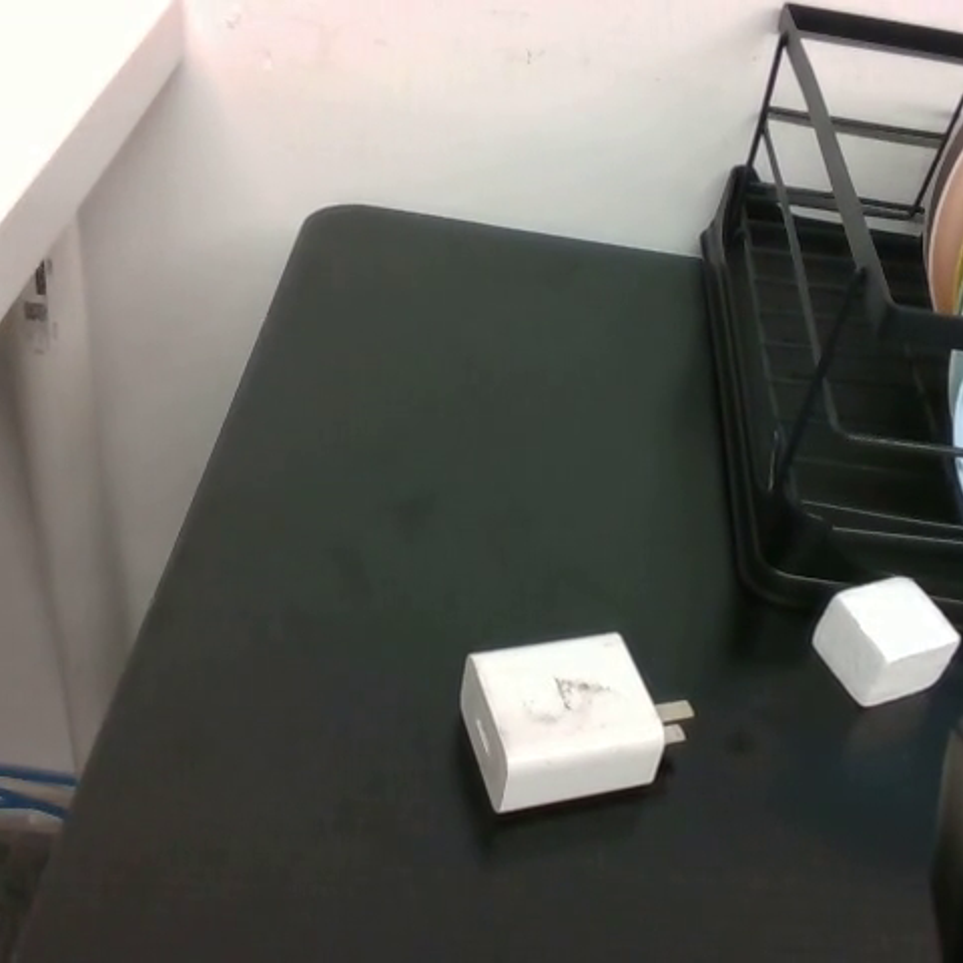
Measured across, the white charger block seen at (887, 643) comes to 4.5 cm.
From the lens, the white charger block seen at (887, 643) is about 43.3 cm away.
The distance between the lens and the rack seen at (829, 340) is 46.2 cm.
